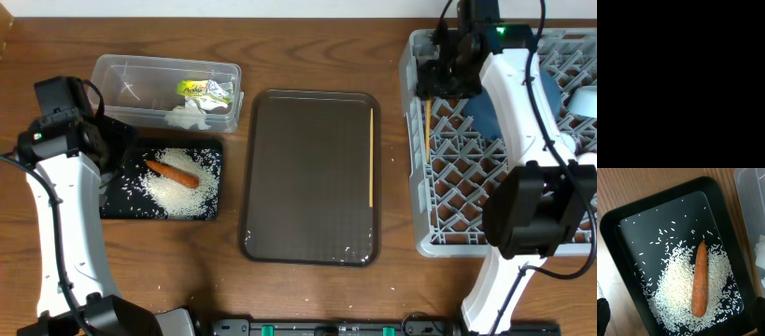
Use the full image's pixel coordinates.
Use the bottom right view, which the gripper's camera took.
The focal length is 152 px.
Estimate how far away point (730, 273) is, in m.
0.287
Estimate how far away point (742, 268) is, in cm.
26.3
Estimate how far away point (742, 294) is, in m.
0.292
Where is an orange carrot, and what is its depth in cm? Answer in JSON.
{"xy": [700, 280], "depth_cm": 25.6}
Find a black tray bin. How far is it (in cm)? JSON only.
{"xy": [613, 224], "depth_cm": 24.3}
